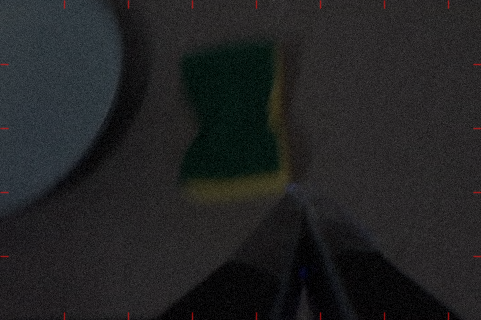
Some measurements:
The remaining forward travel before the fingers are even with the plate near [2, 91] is 32.3 cm.
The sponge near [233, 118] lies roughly 24.8 cm from the fingertips.
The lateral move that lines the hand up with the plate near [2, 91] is 23.4 cm to the left.
